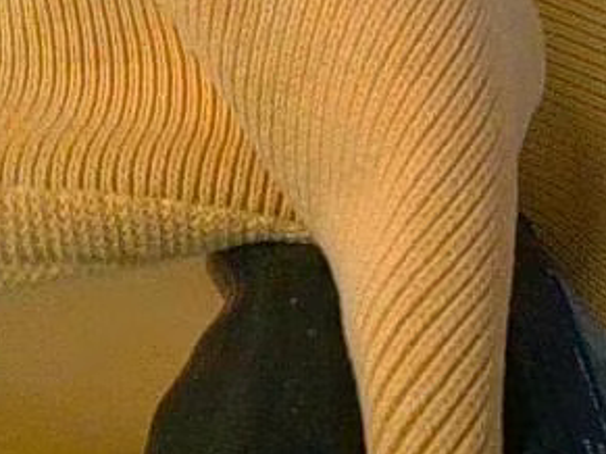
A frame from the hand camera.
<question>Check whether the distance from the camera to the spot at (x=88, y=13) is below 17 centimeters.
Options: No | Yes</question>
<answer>Yes</answer>
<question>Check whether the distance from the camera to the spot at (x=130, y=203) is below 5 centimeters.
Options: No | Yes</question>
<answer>No</answer>
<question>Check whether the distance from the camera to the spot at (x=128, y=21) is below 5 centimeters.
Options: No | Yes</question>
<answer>No</answer>
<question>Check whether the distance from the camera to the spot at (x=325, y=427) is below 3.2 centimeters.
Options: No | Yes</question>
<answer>No</answer>
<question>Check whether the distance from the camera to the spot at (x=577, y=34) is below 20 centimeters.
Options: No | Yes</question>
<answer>Yes</answer>
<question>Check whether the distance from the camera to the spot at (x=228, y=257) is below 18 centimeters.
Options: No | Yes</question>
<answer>Yes</answer>
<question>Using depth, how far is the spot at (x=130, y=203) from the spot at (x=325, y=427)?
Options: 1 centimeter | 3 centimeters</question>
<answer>3 centimeters</answer>
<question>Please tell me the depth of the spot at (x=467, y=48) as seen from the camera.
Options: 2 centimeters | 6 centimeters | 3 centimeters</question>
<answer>6 centimeters</answer>
